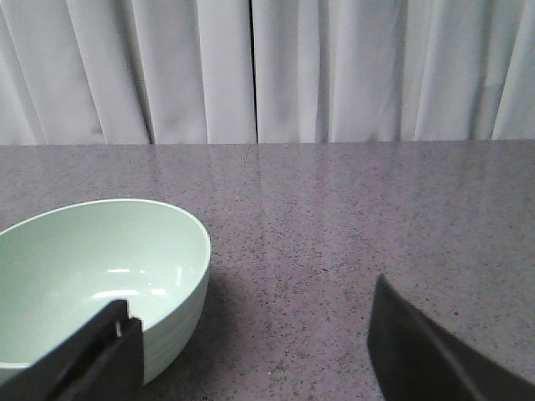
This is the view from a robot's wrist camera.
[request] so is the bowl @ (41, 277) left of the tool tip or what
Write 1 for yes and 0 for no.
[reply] 1
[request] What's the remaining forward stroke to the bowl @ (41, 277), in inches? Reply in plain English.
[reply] Ignoring sideways offset, the bowl @ (41, 277) is ahead of the fingertips along the gripper's pointing direction by 10.3in.
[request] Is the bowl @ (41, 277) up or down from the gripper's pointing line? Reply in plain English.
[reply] For pointing at the bowl @ (41, 277), the required vertical shift in the gripper frame is down.
